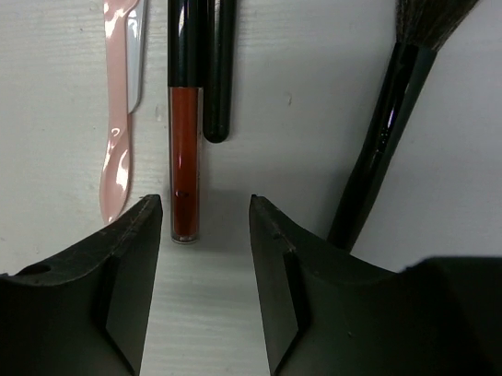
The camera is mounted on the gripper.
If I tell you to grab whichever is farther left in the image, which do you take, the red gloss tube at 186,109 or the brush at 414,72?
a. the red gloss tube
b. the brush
a. the red gloss tube
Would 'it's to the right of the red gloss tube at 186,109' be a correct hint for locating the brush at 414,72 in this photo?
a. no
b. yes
b. yes
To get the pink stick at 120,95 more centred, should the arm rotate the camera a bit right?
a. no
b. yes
a. no
